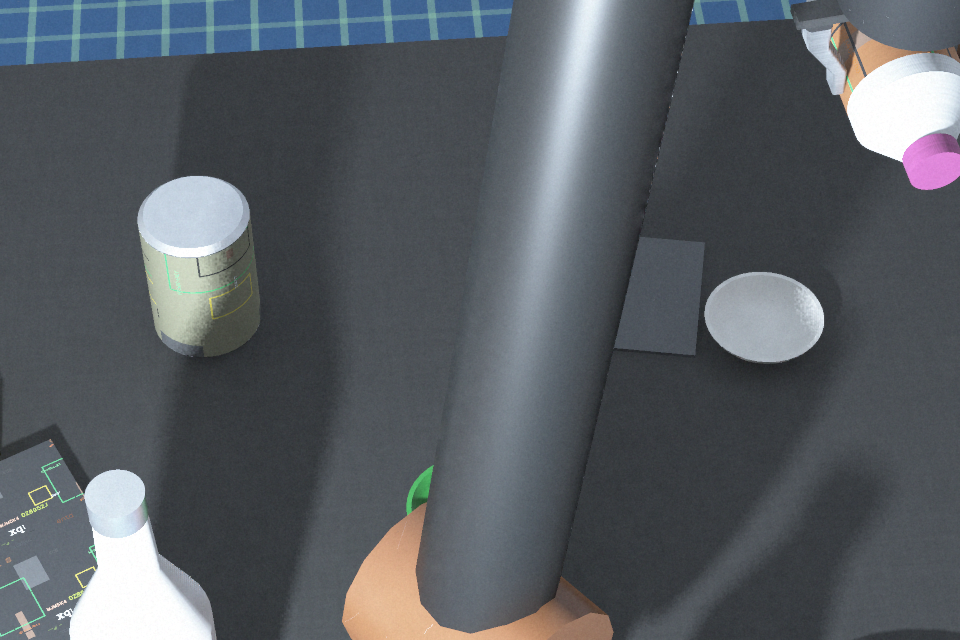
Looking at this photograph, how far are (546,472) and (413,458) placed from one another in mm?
427

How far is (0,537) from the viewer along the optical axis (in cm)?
151.1

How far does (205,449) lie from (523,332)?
53.3 centimetres

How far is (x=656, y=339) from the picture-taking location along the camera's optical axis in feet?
5.36

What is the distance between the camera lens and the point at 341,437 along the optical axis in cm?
158.2

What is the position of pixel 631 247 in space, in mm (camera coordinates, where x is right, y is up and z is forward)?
(69, 33, 1077)

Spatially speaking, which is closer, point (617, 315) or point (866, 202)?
point (617, 315)

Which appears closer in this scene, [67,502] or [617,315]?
[617,315]

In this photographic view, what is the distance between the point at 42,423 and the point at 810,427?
1.686ft

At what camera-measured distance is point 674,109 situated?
5.855 feet

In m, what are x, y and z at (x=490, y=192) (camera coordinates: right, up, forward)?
(0.005, 0.057, 1.064)

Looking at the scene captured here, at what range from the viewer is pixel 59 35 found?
9.580 ft

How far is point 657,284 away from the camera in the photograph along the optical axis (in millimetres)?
1666

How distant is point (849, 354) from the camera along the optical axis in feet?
5.34

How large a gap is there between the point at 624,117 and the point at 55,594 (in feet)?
2.06

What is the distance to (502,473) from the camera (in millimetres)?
1148

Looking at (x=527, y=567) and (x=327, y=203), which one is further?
(x=327, y=203)
